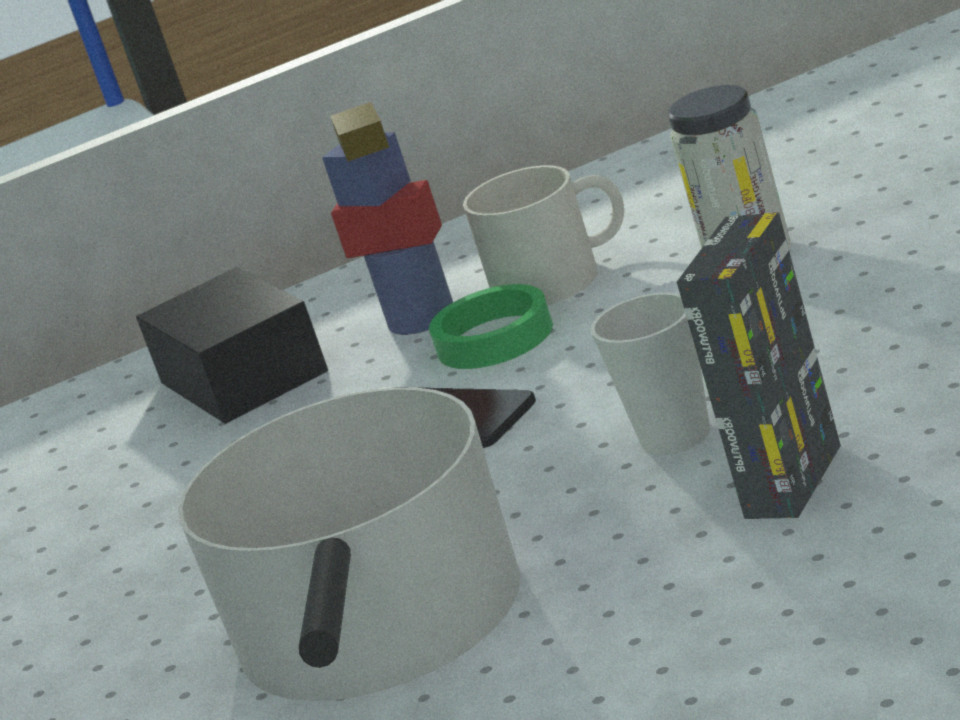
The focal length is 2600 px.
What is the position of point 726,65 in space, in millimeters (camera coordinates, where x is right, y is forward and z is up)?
(232, 2449, 278)

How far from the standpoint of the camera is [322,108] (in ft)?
7.641

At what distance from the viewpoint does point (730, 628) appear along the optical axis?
1.574 metres

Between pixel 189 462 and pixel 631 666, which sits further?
pixel 189 462

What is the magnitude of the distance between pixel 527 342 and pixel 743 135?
230 mm

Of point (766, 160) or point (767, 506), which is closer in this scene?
point (767, 506)

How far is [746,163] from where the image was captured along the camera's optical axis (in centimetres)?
198.3

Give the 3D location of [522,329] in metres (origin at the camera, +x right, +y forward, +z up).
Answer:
(0.033, 2.008, 0.024)

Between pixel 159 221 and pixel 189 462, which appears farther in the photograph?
pixel 159 221

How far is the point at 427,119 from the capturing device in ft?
7.762

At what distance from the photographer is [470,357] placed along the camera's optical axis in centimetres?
201.2

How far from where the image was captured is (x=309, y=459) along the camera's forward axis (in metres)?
1.769

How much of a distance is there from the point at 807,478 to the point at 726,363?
0.108 metres

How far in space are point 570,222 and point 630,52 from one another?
0.387 metres

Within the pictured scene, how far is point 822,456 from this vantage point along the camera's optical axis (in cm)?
170.6

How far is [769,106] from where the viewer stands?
2.334 meters

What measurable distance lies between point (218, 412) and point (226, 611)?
1.407 ft
